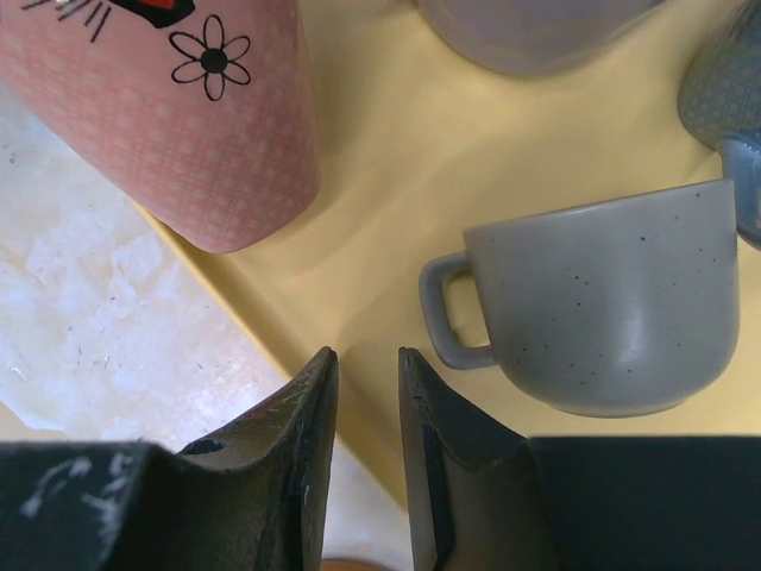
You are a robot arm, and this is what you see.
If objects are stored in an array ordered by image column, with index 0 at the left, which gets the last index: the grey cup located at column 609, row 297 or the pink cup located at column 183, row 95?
the grey cup

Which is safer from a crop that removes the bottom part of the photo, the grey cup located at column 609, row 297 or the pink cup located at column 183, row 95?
the pink cup

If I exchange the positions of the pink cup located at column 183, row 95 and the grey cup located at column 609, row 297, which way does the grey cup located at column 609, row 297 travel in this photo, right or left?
left

